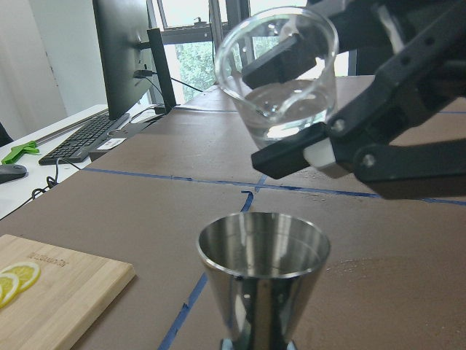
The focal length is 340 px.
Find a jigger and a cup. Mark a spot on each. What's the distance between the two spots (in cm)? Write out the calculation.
Jigger: pixel (264, 259), depth ≈ 17.0 cm
Cup: pixel (275, 58), depth ≈ 14.8 cm
Gap in the image plane ≈ 9.3 cm
Depth gap = 17.0 - 14.8 = 2.2 cm
Straight-line distance = √(gap in the image plane² + depth gap²) = √(9.3² + 2.2²) = 9.6 cm
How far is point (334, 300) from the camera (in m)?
0.353
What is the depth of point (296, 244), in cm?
16.7
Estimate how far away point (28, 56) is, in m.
2.064
